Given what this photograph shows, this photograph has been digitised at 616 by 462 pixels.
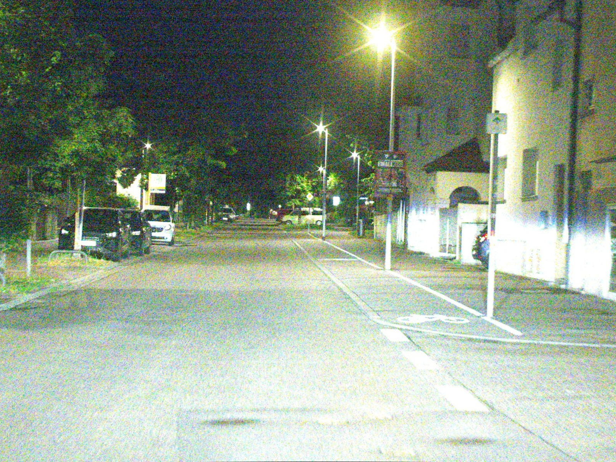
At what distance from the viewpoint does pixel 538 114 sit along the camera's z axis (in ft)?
98.6

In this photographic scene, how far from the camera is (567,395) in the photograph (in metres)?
11.1

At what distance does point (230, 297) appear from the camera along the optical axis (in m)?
23.1

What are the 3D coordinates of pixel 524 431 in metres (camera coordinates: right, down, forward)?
(1.55, 1.42, 9.43)

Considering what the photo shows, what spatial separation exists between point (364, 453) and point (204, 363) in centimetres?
503

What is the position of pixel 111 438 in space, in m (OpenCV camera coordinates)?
(-1.33, 1.39, 8.89)

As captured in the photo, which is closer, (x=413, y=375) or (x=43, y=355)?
(x=413, y=375)

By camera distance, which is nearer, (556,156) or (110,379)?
(110,379)

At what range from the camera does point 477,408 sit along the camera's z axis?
34.1ft

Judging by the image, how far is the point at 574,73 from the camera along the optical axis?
26.7m

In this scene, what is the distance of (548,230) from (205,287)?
784 cm

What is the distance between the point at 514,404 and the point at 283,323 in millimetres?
7559

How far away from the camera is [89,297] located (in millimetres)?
22566

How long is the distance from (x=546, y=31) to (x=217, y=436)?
2317 centimetres

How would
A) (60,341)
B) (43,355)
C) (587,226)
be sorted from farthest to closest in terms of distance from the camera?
(587,226)
(60,341)
(43,355)

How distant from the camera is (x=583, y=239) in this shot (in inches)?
1003

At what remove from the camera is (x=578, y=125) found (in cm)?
2591

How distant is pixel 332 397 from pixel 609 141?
14362 millimetres

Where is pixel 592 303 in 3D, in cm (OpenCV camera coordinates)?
(464, 118, 2152)

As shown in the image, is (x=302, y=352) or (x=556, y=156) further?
(x=556, y=156)

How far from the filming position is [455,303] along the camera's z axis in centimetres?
2152

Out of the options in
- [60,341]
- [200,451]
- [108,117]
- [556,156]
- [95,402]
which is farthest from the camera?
[108,117]

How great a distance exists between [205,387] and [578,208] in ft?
50.4
